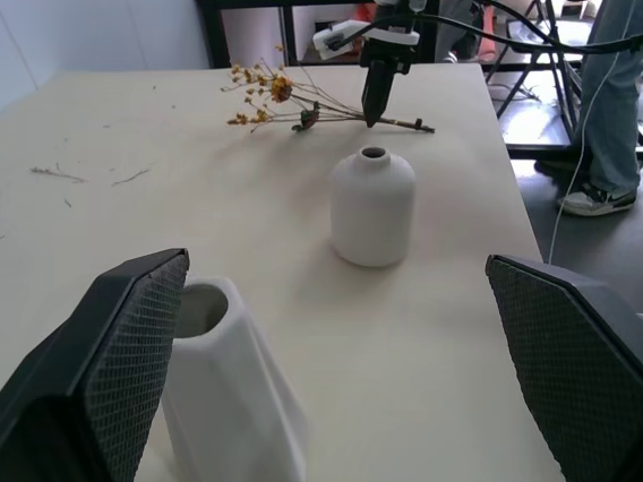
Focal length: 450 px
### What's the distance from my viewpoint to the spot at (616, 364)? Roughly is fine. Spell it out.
six centimetres

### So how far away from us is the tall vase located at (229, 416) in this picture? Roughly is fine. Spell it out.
nineteen centimetres

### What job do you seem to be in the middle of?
It looks like I'm arranging dried flowers in a vase.

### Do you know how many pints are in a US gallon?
There are 8 pints in a US gallon.

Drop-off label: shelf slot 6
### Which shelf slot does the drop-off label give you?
Shelf slot 6

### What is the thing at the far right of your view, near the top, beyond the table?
It's the leg of a person wearing jeans and a sneaker.

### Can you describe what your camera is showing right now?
I see a pale tabletop with two white vases and a sprig of dried flowers on it, my gripper's dark fingers at the edges, another robot gripper at the top, and part of a person standing in the background.

